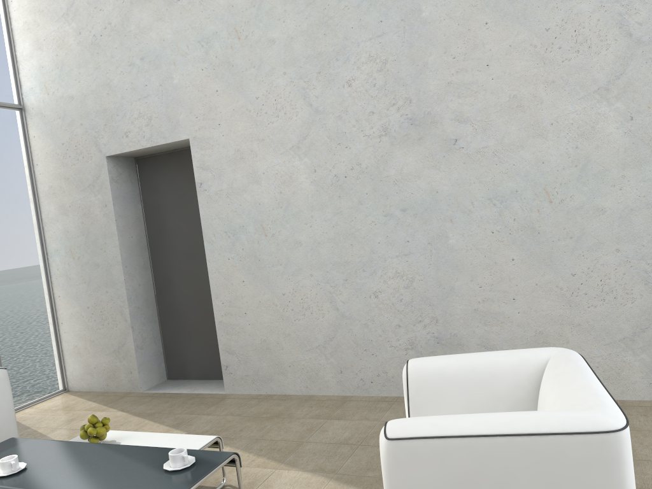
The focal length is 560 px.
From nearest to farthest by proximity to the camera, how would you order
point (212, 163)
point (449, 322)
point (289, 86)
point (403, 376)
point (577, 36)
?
1. point (403, 376)
2. point (577, 36)
3. point (449, 322)
4. point (289, 86)
5. point (212, 163)

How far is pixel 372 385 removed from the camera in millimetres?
4106

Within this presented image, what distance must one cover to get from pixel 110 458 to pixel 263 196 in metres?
2.26

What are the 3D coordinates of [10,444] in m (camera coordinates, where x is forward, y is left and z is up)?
(2.92, 1.63, -1.03)

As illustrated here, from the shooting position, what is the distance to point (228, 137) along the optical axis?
439cm

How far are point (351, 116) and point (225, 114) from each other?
1053 millimetres

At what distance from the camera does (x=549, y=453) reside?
1555 millimetres

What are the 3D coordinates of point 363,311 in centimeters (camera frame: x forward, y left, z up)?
(408, -27, -48)

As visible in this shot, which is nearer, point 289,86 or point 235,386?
point 289,86

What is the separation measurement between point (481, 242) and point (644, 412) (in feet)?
4.41

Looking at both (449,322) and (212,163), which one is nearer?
(449,322)

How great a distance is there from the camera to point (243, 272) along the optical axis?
446 centimetres

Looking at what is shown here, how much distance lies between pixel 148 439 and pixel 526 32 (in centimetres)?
324

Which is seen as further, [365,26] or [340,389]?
[340,389]

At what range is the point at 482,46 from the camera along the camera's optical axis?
3.57 metres

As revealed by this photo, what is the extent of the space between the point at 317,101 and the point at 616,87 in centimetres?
192

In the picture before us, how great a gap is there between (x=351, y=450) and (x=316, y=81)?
2.49m

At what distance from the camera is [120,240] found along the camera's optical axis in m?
4.97

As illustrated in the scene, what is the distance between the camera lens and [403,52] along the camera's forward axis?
3.77 m

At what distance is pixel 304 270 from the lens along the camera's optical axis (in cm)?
424

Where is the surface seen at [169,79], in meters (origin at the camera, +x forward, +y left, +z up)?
(4.56, 1.27, 1.33)

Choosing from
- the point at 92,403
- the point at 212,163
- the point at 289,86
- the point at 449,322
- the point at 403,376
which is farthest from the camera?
the point at 92,403

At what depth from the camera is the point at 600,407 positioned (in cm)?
161
